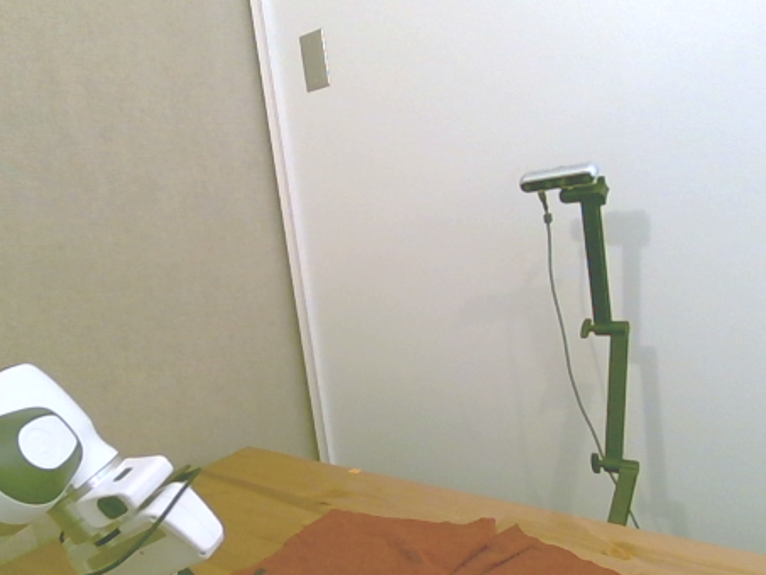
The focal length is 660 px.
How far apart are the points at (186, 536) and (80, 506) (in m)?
0.11
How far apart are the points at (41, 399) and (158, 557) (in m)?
0.19
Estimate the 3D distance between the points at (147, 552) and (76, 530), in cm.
7.0
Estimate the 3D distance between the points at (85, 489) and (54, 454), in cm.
6.7
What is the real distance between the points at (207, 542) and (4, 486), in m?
0.18
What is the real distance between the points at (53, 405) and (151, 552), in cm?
17.1
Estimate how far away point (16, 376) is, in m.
0.61
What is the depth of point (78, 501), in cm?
62.5
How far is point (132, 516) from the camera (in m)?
0.62
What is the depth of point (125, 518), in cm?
62.7
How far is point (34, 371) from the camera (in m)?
0.64
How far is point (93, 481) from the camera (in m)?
0.63
